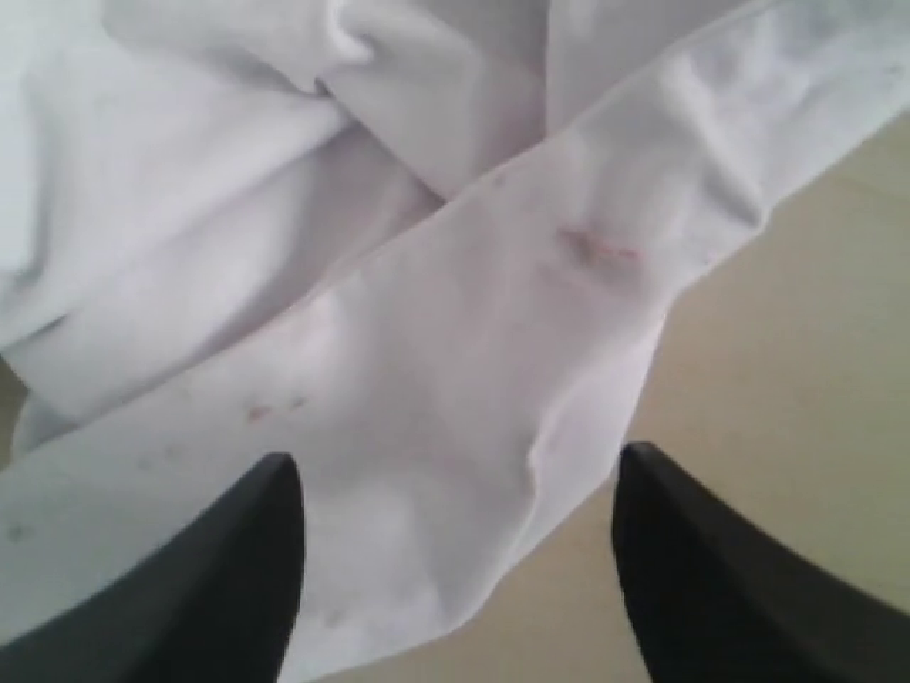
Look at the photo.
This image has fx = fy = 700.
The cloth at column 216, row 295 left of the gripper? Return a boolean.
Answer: true
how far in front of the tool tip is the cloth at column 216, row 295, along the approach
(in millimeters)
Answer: I'd say 62 millimeters.
